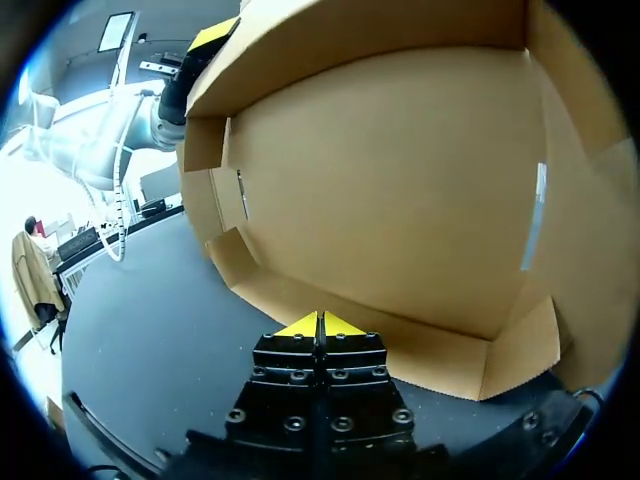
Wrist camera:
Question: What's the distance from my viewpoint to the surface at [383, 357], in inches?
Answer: 2.9 in.

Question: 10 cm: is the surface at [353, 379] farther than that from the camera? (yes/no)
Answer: No.

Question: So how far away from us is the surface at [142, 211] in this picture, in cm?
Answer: 91.8 cm.

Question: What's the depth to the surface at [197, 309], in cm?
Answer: 13.6 cm.

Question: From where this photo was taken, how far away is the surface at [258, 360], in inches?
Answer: 2.9 in.

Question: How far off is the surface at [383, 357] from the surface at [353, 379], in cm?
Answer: 1.6 cm.

